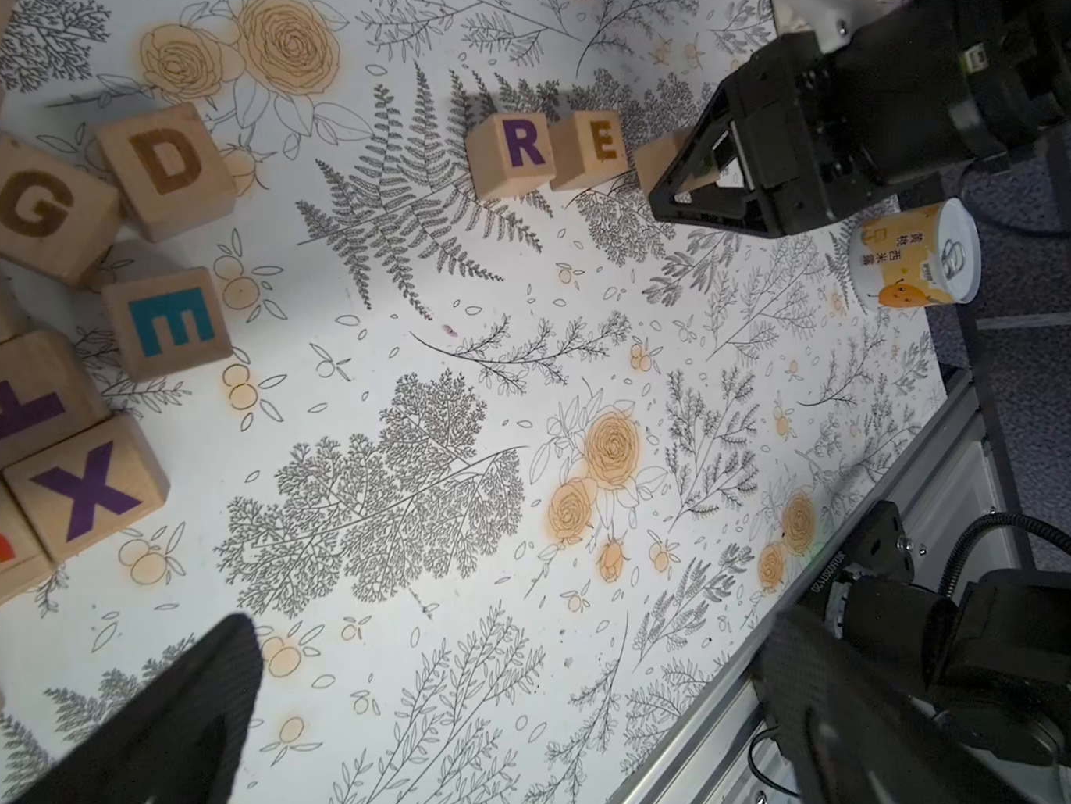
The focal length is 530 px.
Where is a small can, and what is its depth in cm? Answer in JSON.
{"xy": [914, 251], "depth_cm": 39.3}
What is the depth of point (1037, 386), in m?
0.503
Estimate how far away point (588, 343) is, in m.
0.288
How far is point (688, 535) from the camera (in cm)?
31.8
